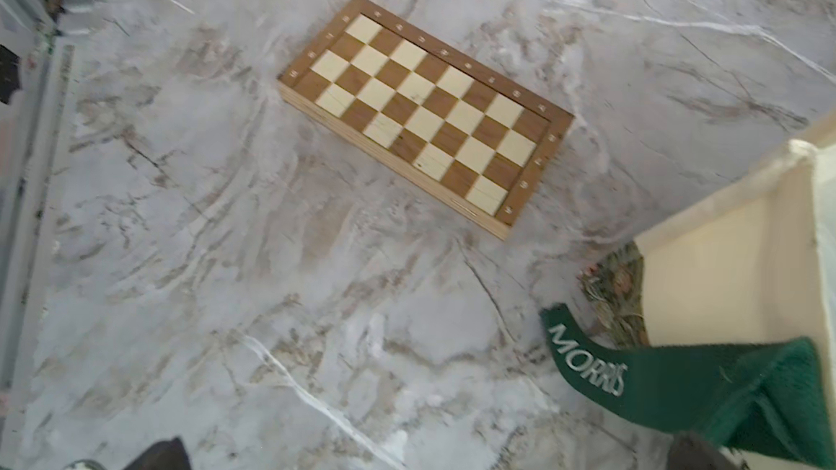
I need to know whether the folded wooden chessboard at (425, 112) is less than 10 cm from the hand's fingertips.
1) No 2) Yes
1)
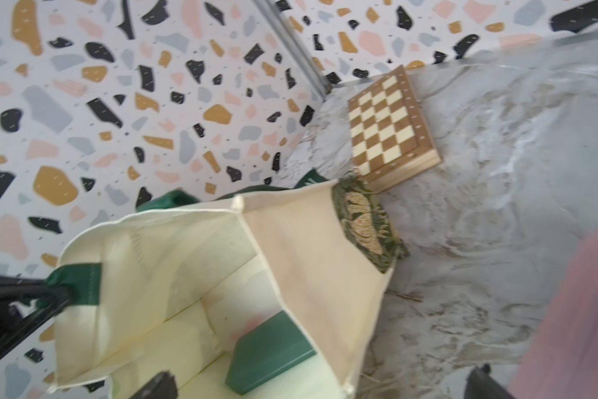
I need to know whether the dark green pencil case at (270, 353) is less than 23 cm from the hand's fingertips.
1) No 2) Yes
1)
